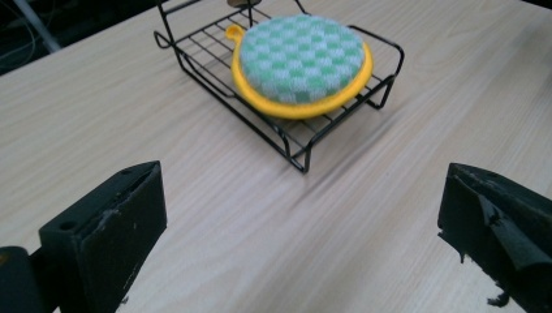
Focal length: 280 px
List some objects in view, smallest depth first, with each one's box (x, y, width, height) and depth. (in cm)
yellow round sponge: [227, 16, 145, 104], 21.9 cm
black wire rack: [154, 0, 251, 173], 34.0 cm

